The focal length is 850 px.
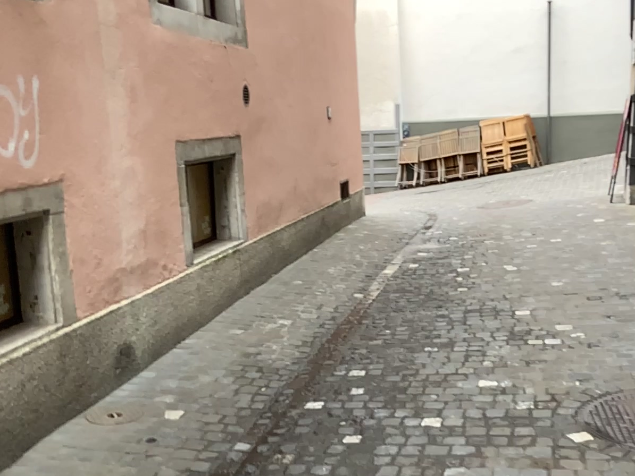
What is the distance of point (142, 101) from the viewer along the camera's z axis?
16.1 feet

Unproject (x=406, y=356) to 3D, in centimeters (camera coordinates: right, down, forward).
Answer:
(49, 65, 461)

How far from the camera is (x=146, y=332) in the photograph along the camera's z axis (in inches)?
190

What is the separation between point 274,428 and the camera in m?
3.79

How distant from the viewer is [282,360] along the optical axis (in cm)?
473

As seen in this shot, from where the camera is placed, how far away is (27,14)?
3729mm

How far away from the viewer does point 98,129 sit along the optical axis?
14.1ft

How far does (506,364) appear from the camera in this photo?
4.33m

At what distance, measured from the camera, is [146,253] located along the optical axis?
16.0 ft

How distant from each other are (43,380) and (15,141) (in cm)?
104

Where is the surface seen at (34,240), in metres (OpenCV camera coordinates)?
(-1.28, 0.01, 3.93)

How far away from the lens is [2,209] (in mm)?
3495

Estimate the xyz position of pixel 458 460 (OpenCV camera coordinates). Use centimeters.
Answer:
(55, 87, 328)
